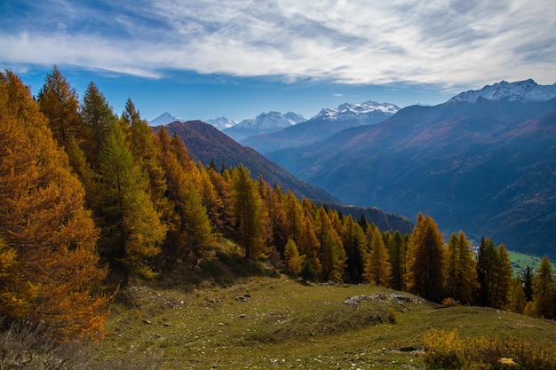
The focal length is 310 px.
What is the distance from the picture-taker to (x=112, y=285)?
2550 cm

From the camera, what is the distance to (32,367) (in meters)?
7.14

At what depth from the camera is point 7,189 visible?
11891 mm

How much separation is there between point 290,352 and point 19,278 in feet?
47.7

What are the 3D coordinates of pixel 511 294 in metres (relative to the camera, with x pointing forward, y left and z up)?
(52.50, -39.16, -18.35)

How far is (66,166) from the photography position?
23641mm

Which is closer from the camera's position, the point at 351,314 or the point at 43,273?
the point at 43,273

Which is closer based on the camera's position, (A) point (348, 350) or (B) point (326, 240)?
(A) point (348, 350)

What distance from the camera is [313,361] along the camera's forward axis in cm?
1597

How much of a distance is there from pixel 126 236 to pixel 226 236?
2924 cm

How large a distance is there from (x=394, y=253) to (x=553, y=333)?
1750 inches

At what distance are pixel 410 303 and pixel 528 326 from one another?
47.0 ft

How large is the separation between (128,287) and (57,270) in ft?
48.5

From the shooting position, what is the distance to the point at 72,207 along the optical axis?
1396 centimetres

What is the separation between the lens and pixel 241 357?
60.1ft

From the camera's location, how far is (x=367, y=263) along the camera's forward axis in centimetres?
5972

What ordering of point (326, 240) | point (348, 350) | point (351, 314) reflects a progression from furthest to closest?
point (326, 240) > point (351, 314) > point (348, 350)

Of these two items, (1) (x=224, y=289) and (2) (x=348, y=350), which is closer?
(2) (x=348, y=350)

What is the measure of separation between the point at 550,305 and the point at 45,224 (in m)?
67.7

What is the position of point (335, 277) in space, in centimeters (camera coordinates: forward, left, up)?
(5894, -1080, -1742)

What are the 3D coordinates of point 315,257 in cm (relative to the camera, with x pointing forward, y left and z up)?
(5853, -707, -1364)

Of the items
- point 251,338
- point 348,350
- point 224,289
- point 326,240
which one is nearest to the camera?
point 348,350

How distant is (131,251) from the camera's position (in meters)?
26.8
